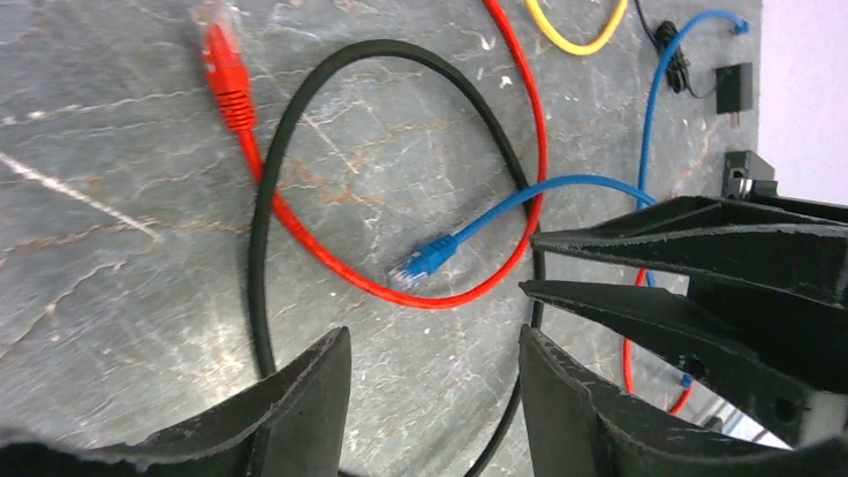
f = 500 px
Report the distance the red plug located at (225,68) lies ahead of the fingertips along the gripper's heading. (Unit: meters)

0.090

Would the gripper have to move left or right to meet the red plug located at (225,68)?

left

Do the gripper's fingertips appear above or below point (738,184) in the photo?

below

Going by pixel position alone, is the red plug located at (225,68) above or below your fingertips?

above

